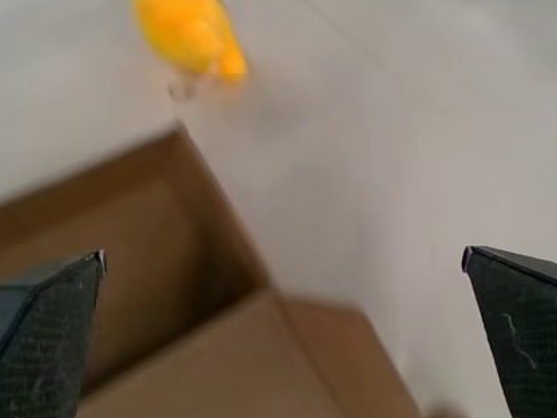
> From the camera's point of view, how much farther is the spot at pixel (x=357, y=26) than the spot at pixel (x=197, y=15)? No need to be exact.
4 in
